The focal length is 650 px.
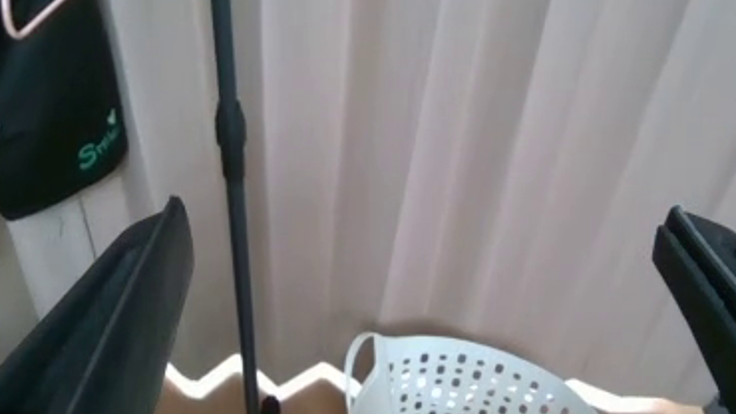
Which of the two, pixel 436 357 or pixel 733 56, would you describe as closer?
pixel 733 56

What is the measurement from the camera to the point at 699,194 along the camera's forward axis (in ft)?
3.695

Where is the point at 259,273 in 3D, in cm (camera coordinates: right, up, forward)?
(-20.8, -13.2, 122.7)

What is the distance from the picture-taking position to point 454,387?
1.249 metres

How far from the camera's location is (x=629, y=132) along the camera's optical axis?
3.414 ft

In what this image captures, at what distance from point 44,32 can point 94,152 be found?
0.763 ft

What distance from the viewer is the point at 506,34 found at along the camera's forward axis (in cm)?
93.7

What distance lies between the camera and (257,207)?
1125 mm

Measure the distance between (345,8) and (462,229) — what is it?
46.0 centimetres

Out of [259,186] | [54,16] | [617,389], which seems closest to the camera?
[54,16]

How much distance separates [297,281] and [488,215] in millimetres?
402

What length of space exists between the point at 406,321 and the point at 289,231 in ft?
1.134

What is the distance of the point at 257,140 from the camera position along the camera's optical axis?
103.7 cm

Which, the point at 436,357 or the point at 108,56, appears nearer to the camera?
the point at 108,56

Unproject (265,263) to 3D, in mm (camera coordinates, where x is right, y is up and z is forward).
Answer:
(-192, -110, 1206)

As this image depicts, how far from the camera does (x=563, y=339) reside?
1.399 meters

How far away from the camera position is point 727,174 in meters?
1.097

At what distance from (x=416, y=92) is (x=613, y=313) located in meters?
0.697

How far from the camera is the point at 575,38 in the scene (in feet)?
3.069

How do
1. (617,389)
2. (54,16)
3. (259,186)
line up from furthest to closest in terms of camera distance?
(617,389), (259,186), (54,16)

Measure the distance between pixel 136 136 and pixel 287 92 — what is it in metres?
0.257

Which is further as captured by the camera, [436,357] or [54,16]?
[436,357]

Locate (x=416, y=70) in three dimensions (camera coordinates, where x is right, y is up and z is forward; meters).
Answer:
(0.074, 0.201, 0.970)
